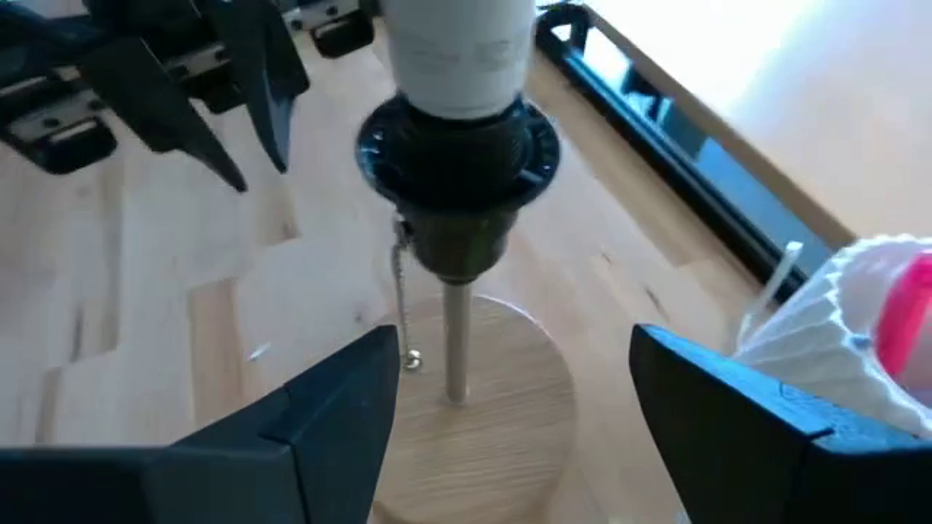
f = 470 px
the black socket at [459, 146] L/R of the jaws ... left
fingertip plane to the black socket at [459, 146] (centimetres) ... 1.9
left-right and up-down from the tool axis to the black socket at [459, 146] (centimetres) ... 1.4 to the left / 4.3 up
